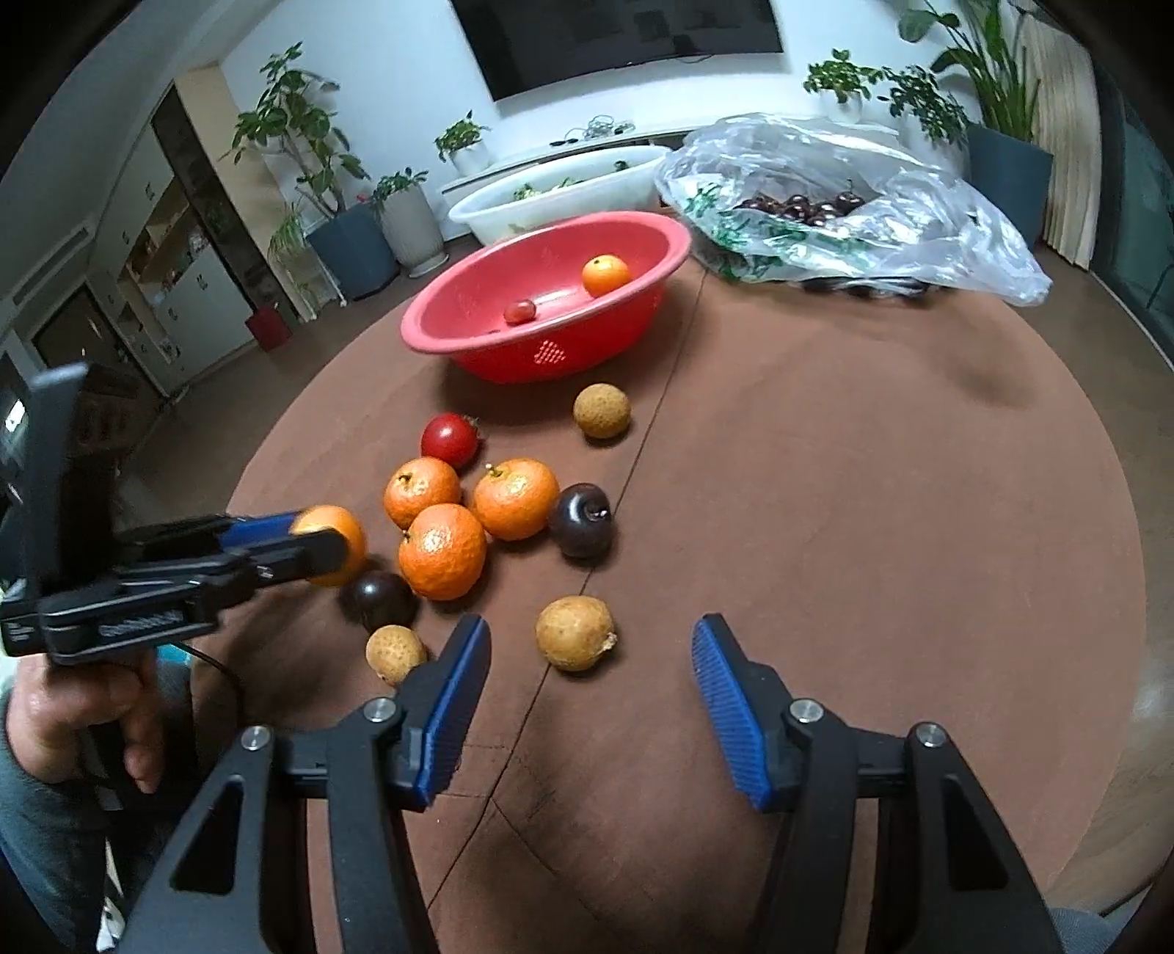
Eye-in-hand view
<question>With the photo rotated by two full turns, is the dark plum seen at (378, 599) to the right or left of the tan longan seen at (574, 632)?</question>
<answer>left</answer>
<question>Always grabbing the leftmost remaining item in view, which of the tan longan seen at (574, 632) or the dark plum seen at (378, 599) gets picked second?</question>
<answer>the tan longan</answer>
